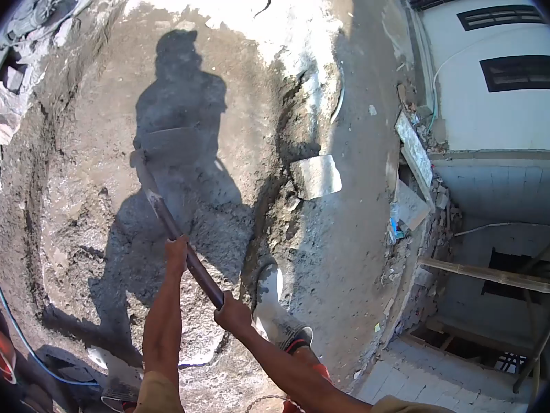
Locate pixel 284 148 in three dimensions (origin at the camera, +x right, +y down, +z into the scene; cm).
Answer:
(3.9, -24.0, 85.5)

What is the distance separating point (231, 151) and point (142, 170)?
0.39 m

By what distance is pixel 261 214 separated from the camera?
0.87m

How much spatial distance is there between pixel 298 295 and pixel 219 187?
662 millimetres

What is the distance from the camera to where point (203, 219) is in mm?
777

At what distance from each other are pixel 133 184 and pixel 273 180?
56.8 cm

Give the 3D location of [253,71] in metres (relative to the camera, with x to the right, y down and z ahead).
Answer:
(-0.096, -0.600, 0.806)

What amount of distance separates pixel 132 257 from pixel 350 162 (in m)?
1.16

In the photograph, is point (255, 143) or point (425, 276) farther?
point (425, 276)

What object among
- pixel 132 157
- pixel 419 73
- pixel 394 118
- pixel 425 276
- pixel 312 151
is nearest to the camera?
pixel 132 157

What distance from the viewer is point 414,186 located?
1607mm

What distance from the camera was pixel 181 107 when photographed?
2.317ft

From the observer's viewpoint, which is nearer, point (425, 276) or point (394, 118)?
point (394, 118)

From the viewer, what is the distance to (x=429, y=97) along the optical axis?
1421mm

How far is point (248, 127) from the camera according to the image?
0.85 m

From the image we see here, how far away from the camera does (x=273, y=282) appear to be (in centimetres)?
72.9

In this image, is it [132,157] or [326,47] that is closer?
[132,157]

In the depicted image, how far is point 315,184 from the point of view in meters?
0.79

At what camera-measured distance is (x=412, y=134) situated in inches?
55.48

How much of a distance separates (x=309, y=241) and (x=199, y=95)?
0.74 m

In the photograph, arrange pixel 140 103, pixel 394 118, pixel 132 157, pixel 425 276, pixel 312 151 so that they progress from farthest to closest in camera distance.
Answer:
pixel 425 276 → pixel 394 118 → pixel 312 151 → pixel 140 103 → pixel 132 157

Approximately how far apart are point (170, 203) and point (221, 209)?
8.24 inches

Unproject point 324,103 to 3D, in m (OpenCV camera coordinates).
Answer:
(0.225, -0.468, 0.863)
